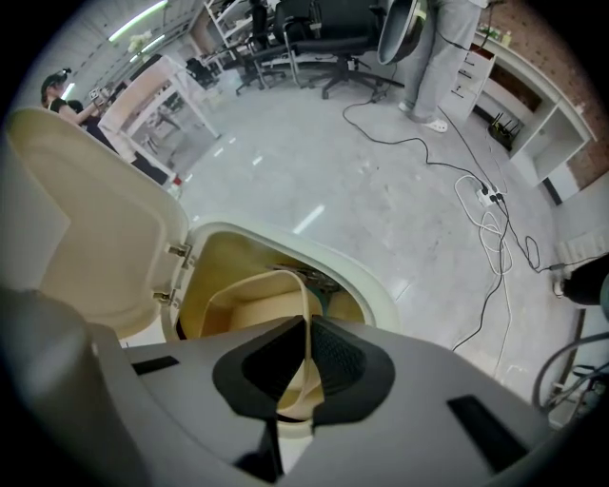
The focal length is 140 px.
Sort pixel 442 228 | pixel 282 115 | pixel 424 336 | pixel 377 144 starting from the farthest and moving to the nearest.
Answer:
pixel 282 115
pixel 377 144
pixel 442 228
pixel 424 336

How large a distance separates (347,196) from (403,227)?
0.784ft

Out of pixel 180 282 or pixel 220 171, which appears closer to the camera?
pixel 180 282

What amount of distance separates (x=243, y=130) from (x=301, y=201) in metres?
0.812

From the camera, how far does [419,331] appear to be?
36.5cm

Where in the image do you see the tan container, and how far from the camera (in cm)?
[249,302], 16.6 cm

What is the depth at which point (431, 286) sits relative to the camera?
39.6 cm

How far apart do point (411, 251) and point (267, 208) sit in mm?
575

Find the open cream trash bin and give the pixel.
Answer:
(376, 284)

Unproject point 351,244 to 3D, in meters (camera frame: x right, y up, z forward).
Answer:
(0.145, -0.004, 0.486)

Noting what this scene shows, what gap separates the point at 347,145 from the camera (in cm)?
60.7

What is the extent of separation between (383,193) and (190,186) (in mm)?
1129

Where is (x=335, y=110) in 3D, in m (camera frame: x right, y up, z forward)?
(0.160, 0.823, 0.703)

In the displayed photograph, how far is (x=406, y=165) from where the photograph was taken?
1.715ft

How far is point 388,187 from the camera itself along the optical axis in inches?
20.23

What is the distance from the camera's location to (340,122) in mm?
663

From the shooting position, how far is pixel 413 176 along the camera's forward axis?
504 millimetres

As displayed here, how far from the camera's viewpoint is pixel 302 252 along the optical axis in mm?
122

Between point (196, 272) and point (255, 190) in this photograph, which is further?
point (255, 190)
